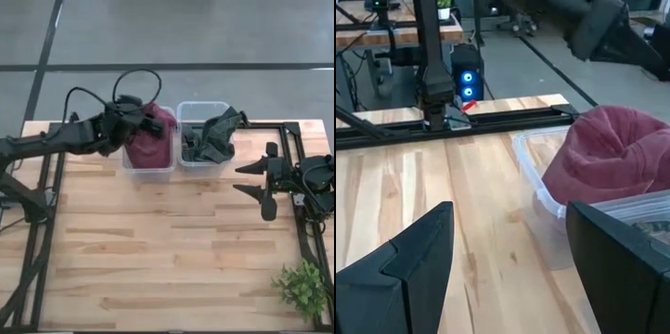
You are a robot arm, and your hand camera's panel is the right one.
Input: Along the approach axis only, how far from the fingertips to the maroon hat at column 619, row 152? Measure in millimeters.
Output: About 324 mm
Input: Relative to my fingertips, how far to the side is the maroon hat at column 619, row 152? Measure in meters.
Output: Right 0.182 m
